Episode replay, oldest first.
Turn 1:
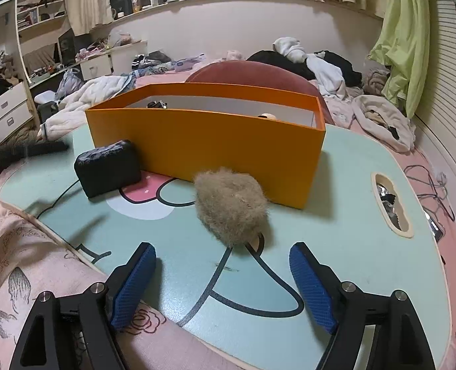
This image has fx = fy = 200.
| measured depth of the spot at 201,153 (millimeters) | 154 |
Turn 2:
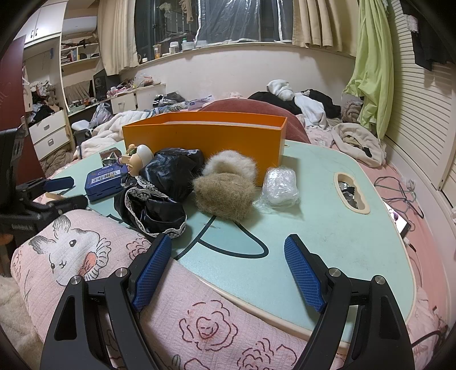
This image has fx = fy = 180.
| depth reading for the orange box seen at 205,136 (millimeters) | 192 |
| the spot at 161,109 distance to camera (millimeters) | 1411 |
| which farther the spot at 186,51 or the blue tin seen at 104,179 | spot at 186,51 |
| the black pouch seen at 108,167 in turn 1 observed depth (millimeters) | 156 |
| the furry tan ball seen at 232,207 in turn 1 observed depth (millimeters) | 114 |
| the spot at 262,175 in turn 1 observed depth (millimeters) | 147 |
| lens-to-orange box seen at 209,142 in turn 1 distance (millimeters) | 146 |
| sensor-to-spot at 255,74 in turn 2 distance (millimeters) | 1182 |
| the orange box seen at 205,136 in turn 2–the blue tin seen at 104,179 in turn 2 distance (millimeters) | 137 |
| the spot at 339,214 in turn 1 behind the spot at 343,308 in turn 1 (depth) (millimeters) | 93 |
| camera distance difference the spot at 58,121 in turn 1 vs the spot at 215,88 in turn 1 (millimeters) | 430 |
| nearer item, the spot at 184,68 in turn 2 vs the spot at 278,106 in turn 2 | spot at 278,106 in turn 2 |
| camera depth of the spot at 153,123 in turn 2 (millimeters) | 293 |
